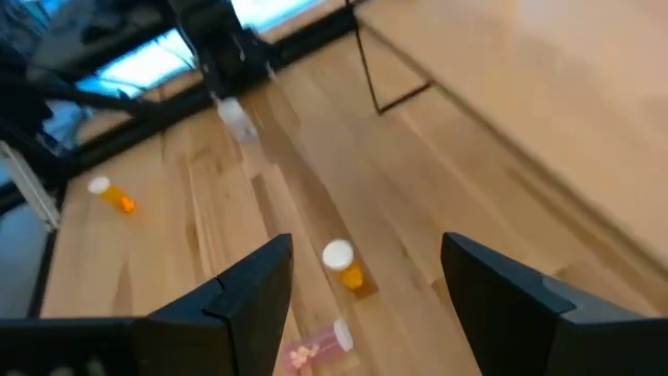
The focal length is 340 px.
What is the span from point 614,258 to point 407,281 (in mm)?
176

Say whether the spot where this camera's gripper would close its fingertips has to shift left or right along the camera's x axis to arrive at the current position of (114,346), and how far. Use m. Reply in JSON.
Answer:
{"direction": "left", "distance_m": 0.034}

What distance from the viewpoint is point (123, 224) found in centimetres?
48.8

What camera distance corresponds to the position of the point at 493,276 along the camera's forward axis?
76 mm

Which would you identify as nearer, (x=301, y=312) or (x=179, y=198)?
(x=301, y=312)

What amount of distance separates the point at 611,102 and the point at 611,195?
7.0cm

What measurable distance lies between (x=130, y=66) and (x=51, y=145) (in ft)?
1.01

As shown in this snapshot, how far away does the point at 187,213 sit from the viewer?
0.46m

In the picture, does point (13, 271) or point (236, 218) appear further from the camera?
point (13, 271)

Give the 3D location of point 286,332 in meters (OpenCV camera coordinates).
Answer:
(-0.052, 0.139, 0.325)

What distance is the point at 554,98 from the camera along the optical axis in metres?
0.21

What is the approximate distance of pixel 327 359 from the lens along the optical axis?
30.0 cm

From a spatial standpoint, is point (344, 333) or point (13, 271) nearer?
point (344, 333)

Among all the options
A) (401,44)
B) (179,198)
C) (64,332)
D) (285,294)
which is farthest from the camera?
(179,198)

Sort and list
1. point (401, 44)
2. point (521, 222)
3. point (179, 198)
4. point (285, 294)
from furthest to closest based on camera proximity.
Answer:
point (179, 198) > point (521, 222) > point (401, 44) > point (285, 294)

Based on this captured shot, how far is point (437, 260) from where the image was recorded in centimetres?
32.6

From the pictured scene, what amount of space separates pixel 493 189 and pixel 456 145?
0.07m

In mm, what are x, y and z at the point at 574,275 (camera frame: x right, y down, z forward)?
(200, 74, 285)

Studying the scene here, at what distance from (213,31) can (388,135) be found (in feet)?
1.13

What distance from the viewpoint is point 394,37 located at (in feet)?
1.00

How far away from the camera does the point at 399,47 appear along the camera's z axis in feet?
0.97

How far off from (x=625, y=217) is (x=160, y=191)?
53.8 centimetres

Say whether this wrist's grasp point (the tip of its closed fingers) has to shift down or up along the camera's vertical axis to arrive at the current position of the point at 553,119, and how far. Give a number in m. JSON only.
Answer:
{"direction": "up", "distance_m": 0.061}

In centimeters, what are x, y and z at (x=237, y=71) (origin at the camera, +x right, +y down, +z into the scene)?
(-18.0, -20.5, 58.7)

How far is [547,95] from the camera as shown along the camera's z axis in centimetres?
21.6

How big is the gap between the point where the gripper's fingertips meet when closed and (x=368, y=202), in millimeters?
281

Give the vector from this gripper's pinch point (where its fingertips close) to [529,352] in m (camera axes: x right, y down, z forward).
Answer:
(0.026, 0.013, -0.044)
